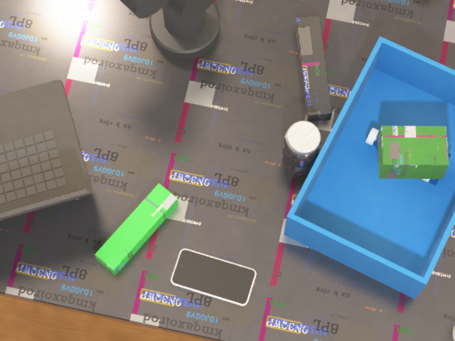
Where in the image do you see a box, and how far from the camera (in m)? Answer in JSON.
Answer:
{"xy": [313, 69], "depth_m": 2.032}

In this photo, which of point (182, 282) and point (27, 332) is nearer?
point (182, 282)

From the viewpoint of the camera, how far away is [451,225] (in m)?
1.848

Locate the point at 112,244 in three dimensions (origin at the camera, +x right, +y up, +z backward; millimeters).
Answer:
(-203, -131, -1922)

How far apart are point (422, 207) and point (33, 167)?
71.7 centimetres

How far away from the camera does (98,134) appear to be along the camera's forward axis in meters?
2.031

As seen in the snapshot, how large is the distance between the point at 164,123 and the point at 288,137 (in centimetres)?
26.8

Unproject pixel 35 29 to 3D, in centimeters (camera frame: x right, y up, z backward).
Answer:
(-37.2, 27.3, -210.0)

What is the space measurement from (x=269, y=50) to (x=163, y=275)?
48.4cm

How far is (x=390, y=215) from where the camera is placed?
1.975 meters

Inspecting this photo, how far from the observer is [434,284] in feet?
6.358

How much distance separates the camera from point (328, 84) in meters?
2.061

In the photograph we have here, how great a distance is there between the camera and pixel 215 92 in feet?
6.746

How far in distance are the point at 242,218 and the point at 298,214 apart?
10.5 cm

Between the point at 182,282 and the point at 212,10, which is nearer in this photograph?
the point at 182,282

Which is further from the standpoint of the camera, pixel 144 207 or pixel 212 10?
pixel 212 10

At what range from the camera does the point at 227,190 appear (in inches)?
78.54

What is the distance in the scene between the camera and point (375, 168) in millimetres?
2004
